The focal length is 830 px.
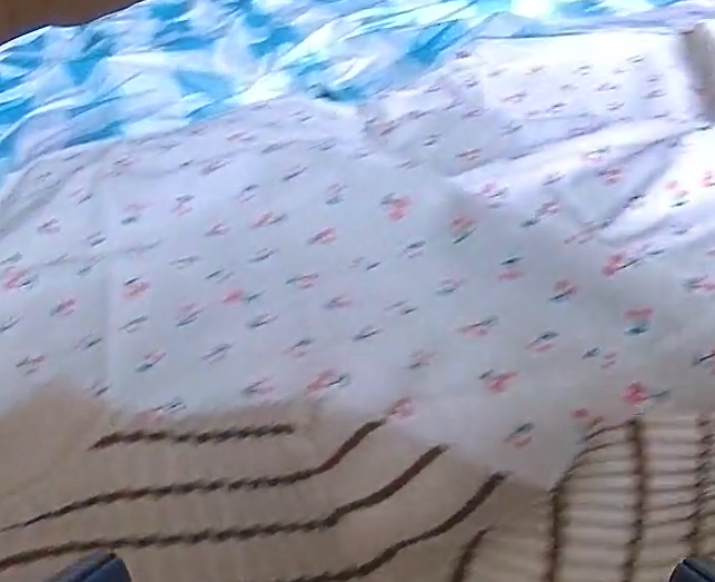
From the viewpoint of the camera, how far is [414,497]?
0.313 m

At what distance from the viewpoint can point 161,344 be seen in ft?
1.401

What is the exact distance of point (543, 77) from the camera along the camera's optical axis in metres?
0.674

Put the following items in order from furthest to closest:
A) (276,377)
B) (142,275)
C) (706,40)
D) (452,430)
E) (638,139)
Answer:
(706,40) > (638,139) > (142,275) > (276,377) > (452,430)

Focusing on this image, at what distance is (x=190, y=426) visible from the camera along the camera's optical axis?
0.358m

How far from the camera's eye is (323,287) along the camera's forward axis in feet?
1.482

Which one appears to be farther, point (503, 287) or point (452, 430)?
point (503, 287)

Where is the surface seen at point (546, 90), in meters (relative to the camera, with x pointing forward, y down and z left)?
(0.660, -0.167, -0.154)

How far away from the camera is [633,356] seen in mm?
370

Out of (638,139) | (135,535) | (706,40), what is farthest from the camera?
(706,40)

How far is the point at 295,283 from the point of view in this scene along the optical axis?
45.8cm

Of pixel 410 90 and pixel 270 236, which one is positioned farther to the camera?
pixel 410 90

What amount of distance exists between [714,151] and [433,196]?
7.40 inches

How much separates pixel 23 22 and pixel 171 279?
200.9cm

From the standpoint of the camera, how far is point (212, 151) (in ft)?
1.942

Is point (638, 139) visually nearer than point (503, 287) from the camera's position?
No

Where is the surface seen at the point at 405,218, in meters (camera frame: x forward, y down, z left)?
(0.489, -0.043, -0.028)

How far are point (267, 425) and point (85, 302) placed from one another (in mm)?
174

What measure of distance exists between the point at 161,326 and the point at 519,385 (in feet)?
0.638

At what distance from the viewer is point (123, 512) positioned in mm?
318

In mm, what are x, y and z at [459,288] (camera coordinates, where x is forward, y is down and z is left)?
(442, -1, -54)

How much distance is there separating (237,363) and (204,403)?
0.101ft

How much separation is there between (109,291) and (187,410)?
12.4cm
